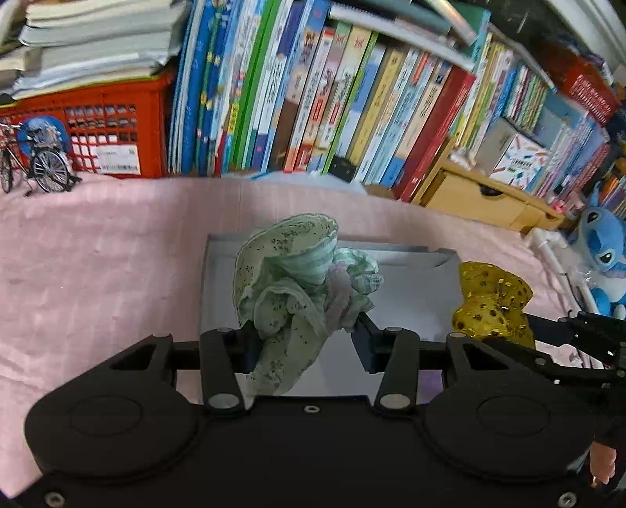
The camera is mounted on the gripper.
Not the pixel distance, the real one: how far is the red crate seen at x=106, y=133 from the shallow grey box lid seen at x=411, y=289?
40.2 centimetres
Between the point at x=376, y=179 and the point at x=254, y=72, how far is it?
25.6 centimetres
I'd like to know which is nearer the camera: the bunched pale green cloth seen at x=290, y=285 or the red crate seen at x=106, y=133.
the bunched pale green cloth
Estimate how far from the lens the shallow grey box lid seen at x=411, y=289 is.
32.1 centimetres
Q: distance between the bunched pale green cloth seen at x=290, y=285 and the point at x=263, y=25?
27.6 centimetres
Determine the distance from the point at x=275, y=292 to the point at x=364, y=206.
30.6 centimetres
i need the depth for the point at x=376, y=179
45.5 centimetres
